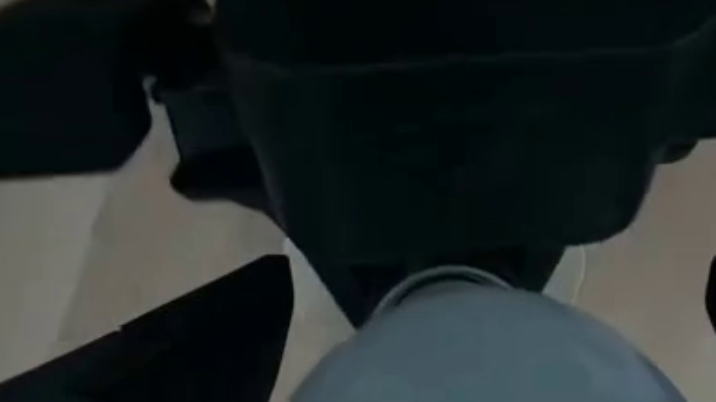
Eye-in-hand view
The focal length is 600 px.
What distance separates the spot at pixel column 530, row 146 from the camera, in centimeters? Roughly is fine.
6 centimeters.
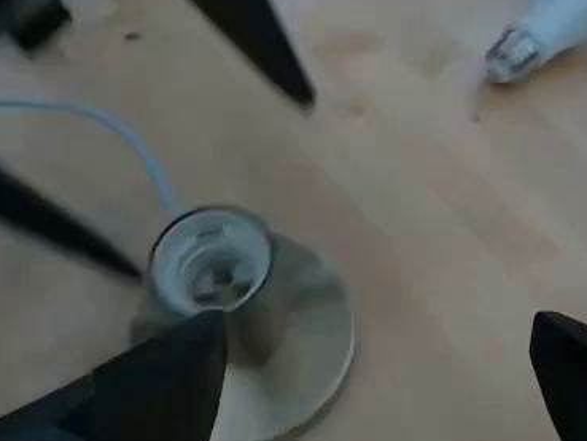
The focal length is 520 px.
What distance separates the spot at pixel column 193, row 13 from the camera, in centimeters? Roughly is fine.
36 centimeters.
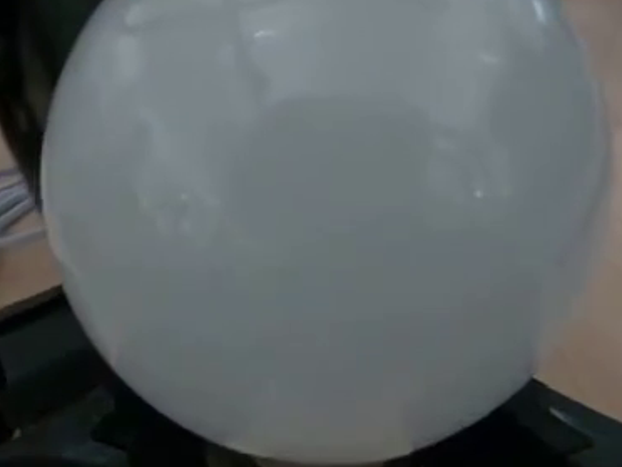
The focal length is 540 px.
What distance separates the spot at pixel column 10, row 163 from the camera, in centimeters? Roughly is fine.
30 centimeters.
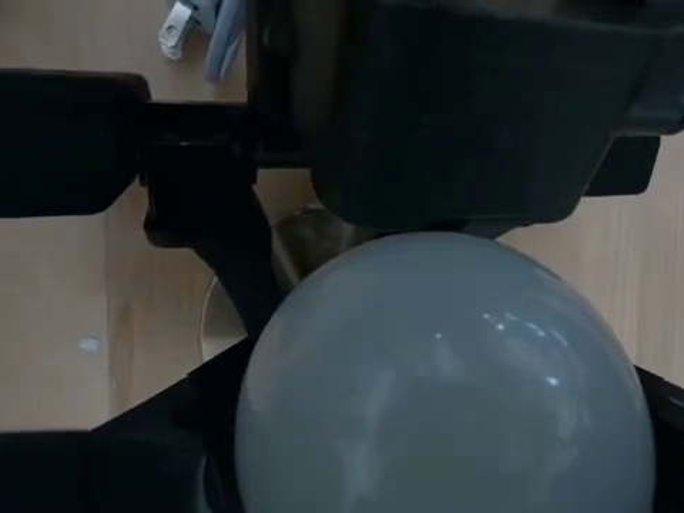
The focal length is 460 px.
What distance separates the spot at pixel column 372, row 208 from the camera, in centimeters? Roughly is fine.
7 centimeters.
